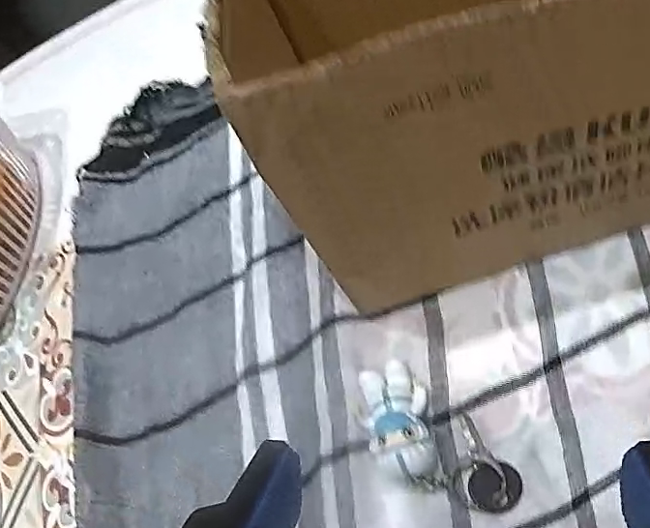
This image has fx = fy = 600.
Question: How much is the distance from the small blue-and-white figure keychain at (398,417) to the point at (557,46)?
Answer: 151 millimeters

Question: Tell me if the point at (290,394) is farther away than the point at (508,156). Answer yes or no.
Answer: yes

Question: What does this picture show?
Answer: A cardboard box and a small blue-and-white figure keychain sit on a striped grey and white cloth, with the dark tips of a gripper at the bottom edge.

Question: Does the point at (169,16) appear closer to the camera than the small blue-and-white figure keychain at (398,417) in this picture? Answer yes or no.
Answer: no

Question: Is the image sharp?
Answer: No, it is somewhat soft and blurry, and the print on the box is hard to read.

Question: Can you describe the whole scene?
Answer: A brown cardboard box with dark printing stands on a grey and white cloth with dark lines, and a small figure keychain with a dark round piece lies in front of it. On the left, part of a ribbed, rounded object is in view beside a colourful patterned surface. Two dark blue and black gripper tips reach in from the bottom and right edges.

